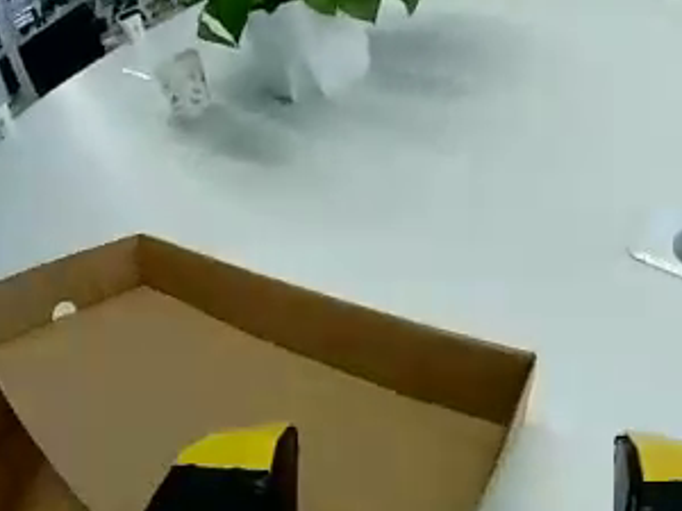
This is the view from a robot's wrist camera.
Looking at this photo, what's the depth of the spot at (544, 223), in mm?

approximately 307mm

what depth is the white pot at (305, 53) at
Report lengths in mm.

approximately 502mm

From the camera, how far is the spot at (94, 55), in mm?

approximately 2229mm

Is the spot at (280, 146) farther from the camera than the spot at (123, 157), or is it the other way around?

the spot at (123, 157)

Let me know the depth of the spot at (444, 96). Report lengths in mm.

approximately 473mm

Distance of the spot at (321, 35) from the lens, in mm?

approximately 493mm

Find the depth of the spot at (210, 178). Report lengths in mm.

approximately 487mm

